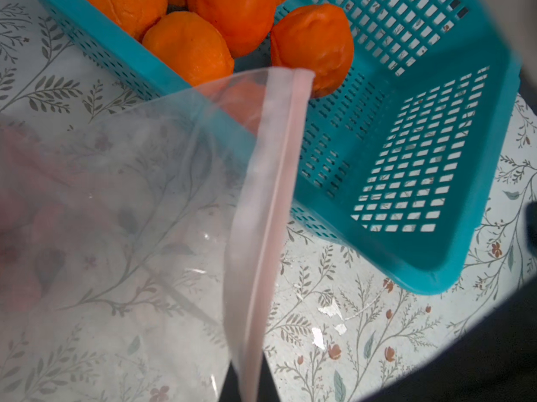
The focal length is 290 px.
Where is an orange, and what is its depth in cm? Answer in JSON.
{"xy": [311, 39], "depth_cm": 23.1}
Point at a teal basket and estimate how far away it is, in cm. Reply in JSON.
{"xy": [406, 134], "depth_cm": 27.9}
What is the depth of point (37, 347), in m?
0.191
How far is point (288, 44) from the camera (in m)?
0.236
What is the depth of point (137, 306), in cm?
21.1
